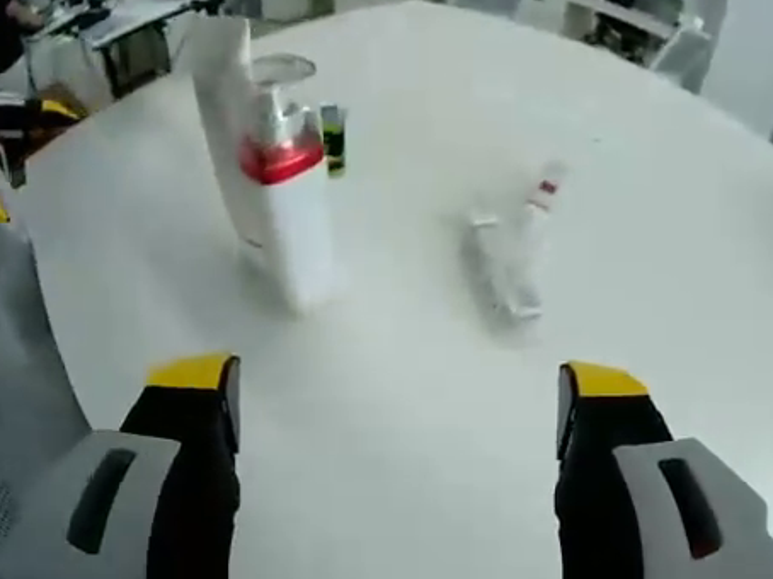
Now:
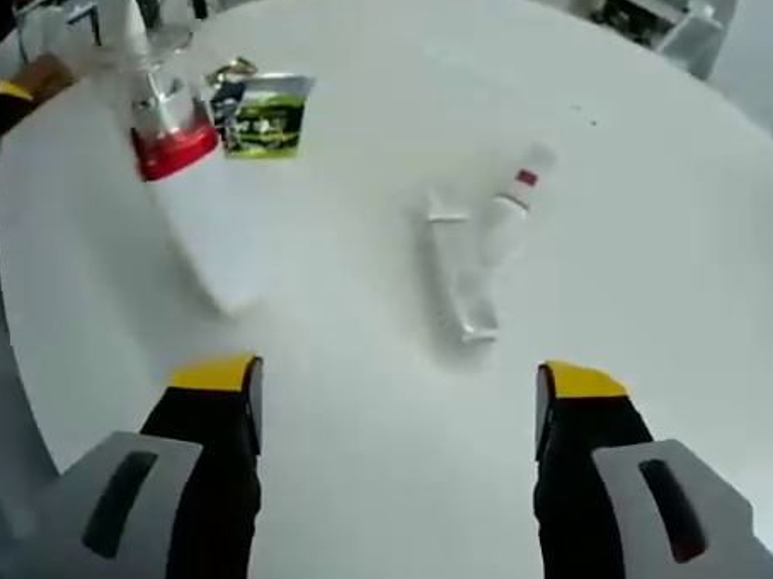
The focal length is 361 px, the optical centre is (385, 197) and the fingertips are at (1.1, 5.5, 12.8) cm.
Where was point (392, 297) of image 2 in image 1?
[446, 292]
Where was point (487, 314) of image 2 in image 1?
[532, 297]
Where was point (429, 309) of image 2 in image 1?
[479, 301]
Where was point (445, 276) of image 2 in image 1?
[492, 271]
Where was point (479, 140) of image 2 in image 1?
[502, 158]
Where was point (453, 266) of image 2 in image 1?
[499, 262]
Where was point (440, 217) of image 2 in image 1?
[482, 222]
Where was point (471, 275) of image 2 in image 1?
[514, 268]
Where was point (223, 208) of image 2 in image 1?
[317, 213]
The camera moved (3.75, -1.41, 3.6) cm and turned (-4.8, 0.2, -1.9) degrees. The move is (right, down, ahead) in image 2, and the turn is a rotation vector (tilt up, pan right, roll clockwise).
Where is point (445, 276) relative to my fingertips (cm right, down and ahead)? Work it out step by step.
In image 1: (492, 271)
Lens distortion: too large to triangulate
Depth by eye ≈ 20.8 cm
Right of the camera ≈ 3.5 cm
Down from the camera ≈ 4.7 cm
From the fingertips = (right, down, depth) − fingertips = (3.5, 4.7, 20.8) − (1.1, 5.5, 12.8) = (2.4, -0.8, 8.0) cm
Would the fingertips close on that exact spot? no
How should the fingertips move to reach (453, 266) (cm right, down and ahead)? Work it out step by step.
In image 1: (499, 262)
Lens distortion: too large to triangulate
Depth by eye ≈ 20.9 cm
Right of the camera ≈ 4.1 cm
Down from the camera ≈ 4.1 cm
From the fingertips = (right, down, depth) − fingertips = (4.1, 4.1, 20.9) − (1.1, 5.5, 12.8) = (3.0, -1.4, 8.1) cm
Would the fingertips close on that exact spot? no
